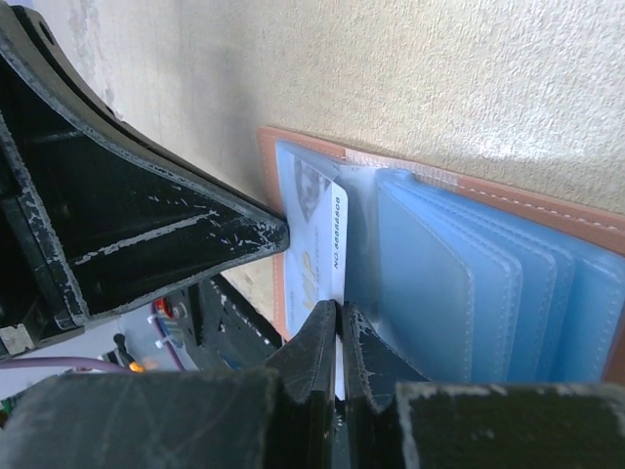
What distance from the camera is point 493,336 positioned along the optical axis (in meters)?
0.091

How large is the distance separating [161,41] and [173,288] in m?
0.149

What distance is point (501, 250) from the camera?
0.089 metres

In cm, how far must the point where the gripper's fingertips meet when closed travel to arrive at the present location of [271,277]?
8.3

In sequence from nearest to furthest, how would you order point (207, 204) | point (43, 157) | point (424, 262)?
point (424, 262)
point (43, 157)
point (207, 204)

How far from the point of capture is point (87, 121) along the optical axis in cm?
13.4

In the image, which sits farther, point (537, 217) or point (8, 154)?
point (8, 154)

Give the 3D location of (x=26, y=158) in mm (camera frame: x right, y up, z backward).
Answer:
(-84, 22, -132)

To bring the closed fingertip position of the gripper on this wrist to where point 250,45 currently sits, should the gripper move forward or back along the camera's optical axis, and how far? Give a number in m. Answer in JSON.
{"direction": "forward", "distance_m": 0.022}

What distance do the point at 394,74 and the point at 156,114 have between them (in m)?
0.209

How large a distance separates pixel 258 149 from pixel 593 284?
0.474ft

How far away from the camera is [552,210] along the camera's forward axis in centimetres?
9.2

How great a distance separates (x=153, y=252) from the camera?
0.533 feet

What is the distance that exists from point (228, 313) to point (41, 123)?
0.182m

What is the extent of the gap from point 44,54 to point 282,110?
7.9 cm

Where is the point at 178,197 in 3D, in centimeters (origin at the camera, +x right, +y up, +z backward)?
(-4.8, 1.3, -15.9)

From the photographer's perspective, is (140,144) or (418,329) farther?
(140,144)

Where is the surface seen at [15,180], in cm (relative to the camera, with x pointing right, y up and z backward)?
(-8.7, 1.6, -13.1)

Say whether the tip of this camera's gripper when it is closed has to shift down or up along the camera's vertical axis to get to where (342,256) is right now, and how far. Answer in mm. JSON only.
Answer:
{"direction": "up", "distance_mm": 21}

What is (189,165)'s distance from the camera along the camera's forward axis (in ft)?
0.540

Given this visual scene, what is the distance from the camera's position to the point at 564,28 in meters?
0.079

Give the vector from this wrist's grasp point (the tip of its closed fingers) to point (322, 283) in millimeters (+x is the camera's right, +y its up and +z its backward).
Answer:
(-6, 10, -6)

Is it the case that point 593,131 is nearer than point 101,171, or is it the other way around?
point 593,131

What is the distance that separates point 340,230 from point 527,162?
0.196 ft

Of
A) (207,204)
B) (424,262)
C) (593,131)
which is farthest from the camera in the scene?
(207,204)

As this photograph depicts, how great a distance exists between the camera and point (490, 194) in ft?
0.340

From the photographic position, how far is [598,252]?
0.084 m
